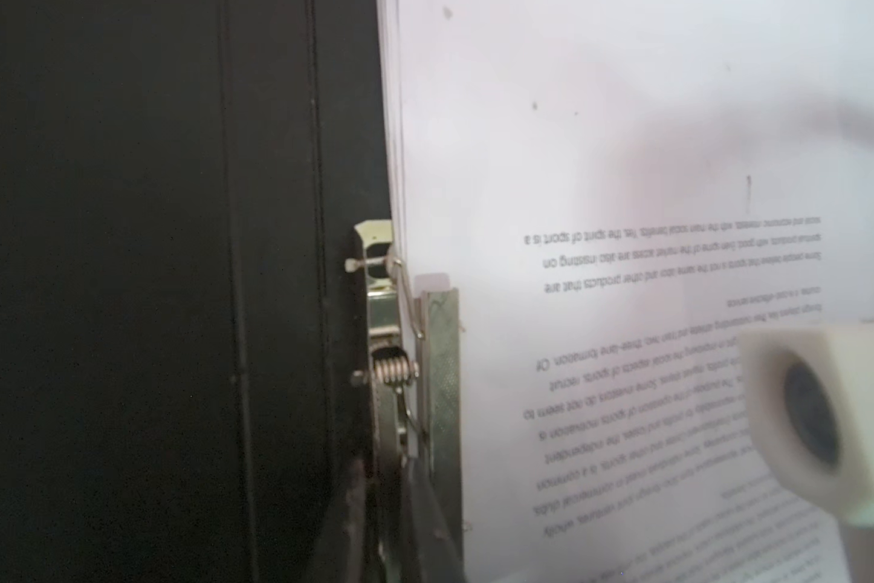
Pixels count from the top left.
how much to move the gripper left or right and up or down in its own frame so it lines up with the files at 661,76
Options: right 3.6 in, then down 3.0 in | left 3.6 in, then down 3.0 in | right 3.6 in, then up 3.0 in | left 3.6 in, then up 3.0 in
right 3.6 in, then up 3.0 in
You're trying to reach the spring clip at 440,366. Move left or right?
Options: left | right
right
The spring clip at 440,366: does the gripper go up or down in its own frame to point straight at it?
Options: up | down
up
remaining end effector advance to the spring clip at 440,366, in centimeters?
1.4 cm
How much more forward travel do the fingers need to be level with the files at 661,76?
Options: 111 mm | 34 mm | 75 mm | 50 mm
75 mm
